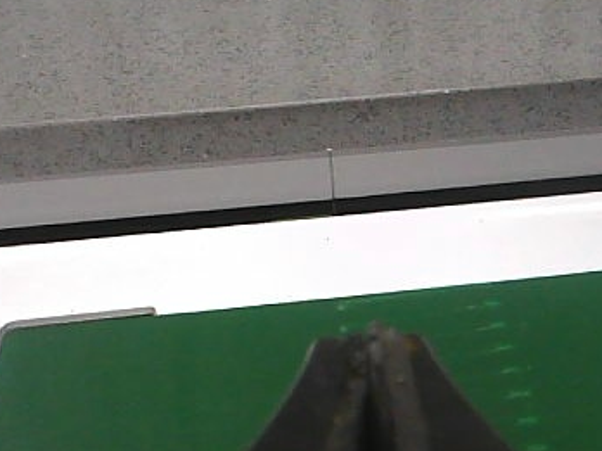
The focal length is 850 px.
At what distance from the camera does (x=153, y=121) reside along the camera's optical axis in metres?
0.567

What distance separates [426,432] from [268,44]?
0.576 metres

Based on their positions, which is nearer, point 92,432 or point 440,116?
point 92,432

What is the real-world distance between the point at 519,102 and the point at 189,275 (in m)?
0.252

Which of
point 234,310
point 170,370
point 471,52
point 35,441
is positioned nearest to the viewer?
point 35,441

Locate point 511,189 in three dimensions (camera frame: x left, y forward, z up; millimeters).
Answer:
(-155, 617, 27)

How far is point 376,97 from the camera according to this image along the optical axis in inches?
22.01

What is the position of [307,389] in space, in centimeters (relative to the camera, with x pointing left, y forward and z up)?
(-0.1, 9.9, -1.9)

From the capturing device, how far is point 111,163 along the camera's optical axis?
1.928 ft

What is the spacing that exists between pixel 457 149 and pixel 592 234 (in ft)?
0.360

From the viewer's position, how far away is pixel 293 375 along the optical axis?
399mm

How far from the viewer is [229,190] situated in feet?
2.009

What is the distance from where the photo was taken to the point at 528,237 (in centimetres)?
57.5

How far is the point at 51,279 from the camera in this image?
1.939 ft

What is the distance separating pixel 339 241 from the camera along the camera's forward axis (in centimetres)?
59.5

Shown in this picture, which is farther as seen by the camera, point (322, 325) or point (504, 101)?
point (504, 101)

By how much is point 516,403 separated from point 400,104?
0.821 feet

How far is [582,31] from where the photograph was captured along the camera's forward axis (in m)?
0.609

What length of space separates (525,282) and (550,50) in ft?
0.747

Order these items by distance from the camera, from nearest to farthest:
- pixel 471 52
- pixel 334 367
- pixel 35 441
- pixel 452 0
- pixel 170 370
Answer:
1. pixel 334 367
2. pixel 35 441
3. pixel 170 370
4. pixel 471 52
5. pixel 452 0

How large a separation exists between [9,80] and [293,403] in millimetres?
582

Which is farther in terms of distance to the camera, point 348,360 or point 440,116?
point 440,116

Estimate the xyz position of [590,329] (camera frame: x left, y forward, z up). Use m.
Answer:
(-0.139, 0.402, -0.050)
